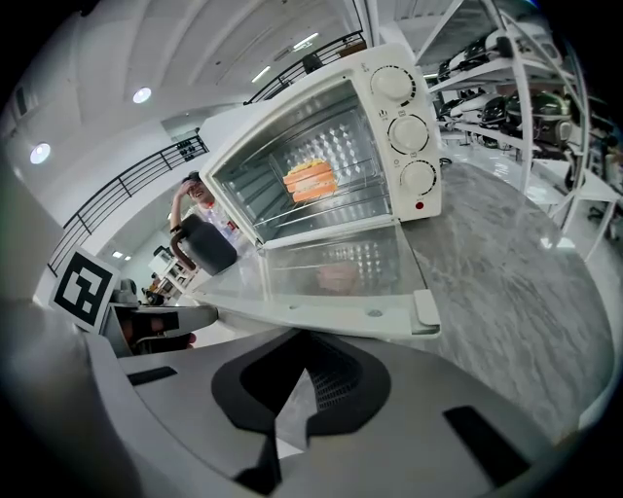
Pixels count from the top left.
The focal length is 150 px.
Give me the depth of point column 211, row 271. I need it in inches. The camera is 17.5 inches from point column 211, row 271.
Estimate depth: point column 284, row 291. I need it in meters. Maybe 0.263 meters.
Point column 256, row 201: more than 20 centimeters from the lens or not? yes
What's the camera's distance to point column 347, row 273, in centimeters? Looks like 22.6 centimeters.
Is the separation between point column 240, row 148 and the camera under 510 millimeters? yes
